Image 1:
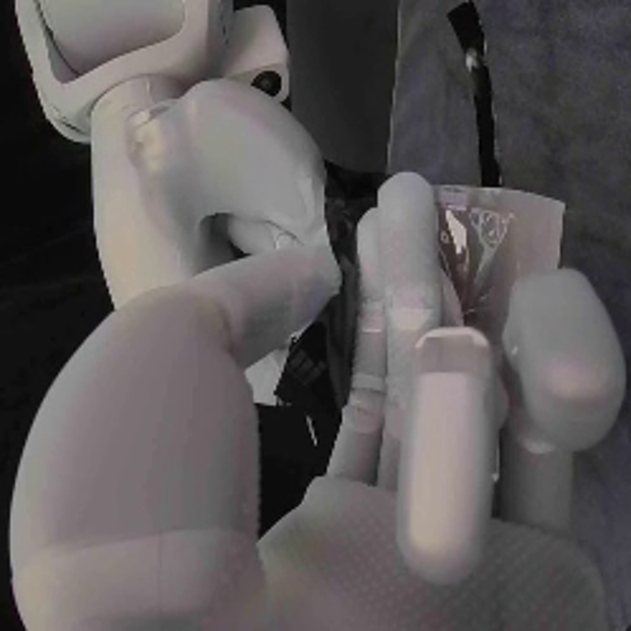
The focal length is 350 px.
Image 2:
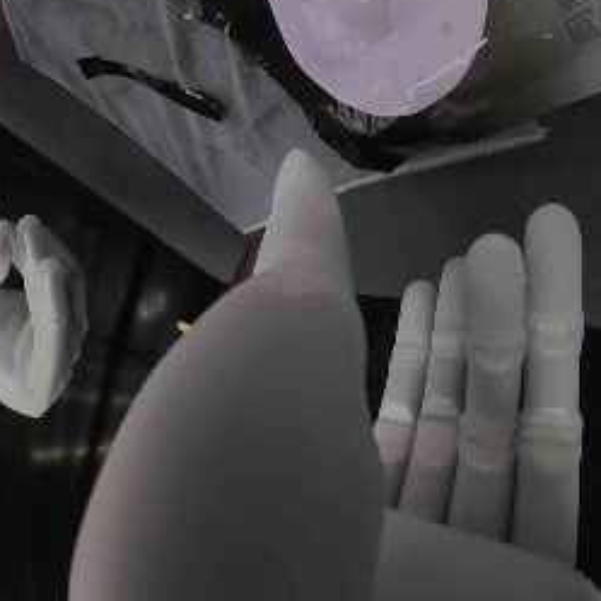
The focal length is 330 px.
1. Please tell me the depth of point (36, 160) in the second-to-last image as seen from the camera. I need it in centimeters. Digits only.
90.8
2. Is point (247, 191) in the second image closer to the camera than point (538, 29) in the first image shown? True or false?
false
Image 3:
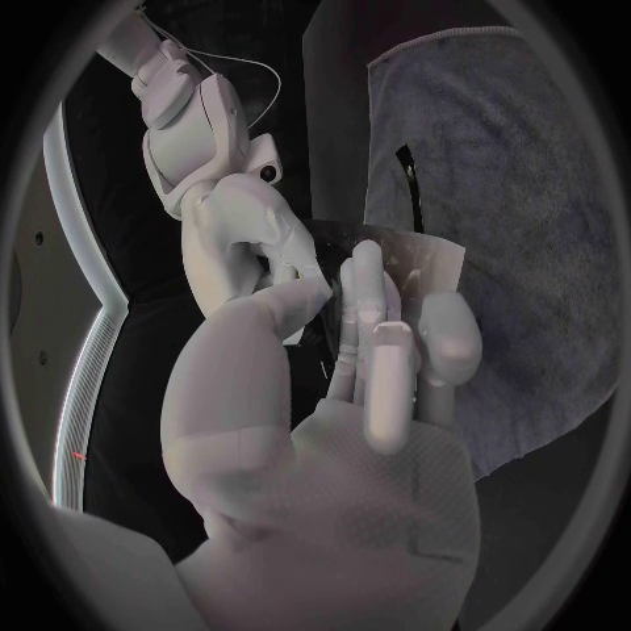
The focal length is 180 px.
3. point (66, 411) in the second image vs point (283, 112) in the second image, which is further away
point (66, 411) in the second image
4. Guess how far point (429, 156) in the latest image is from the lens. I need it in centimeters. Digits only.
12.0
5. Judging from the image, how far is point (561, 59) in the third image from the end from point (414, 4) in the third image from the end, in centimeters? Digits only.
12.6
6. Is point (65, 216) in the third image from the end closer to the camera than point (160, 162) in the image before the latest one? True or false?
false
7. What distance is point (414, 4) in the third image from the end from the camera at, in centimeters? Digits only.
19.4
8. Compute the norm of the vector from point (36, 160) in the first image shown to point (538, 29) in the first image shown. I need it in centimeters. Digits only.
137.5
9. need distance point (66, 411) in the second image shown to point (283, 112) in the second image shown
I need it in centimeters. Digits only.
127.2
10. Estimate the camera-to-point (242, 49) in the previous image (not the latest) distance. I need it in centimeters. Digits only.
14.8
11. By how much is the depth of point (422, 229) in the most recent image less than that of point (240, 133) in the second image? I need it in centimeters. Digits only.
6.0
